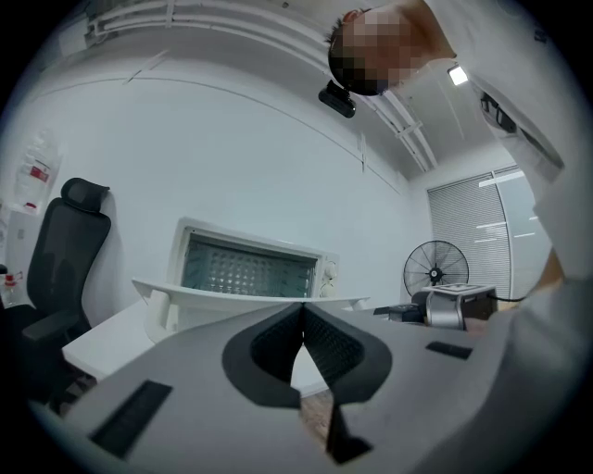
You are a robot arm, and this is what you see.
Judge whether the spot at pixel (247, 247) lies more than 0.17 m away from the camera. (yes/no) yes
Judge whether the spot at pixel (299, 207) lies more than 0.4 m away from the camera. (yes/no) yes
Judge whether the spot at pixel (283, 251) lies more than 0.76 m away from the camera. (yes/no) no
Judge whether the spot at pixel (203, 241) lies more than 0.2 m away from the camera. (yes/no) yes
